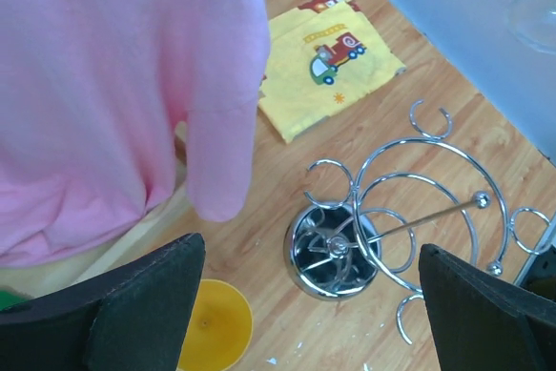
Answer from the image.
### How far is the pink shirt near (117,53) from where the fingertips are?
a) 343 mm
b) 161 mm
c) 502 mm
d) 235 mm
b

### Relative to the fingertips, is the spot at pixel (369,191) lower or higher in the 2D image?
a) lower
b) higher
b

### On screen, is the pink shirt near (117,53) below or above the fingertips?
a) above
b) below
a

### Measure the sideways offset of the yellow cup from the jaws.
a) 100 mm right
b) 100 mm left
b

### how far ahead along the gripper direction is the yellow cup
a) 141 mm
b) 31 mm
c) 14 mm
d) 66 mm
d

